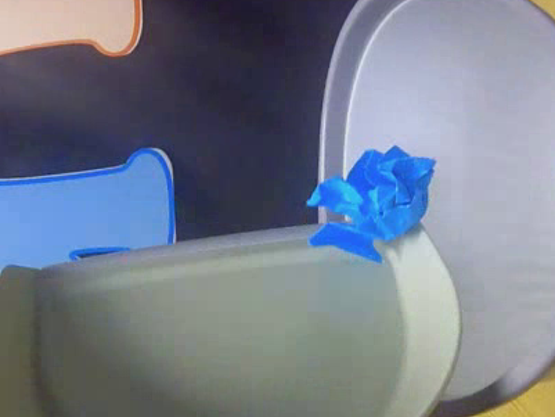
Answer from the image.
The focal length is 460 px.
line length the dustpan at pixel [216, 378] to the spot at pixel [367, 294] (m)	0.071
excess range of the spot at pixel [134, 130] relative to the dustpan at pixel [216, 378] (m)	0.360
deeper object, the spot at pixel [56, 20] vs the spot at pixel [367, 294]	spot at pixel [56, 20]
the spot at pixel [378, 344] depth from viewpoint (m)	0.157
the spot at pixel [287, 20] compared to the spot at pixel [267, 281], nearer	spot at pixel [267, 281]
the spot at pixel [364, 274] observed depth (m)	0.179
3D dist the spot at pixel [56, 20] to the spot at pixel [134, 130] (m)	0.202
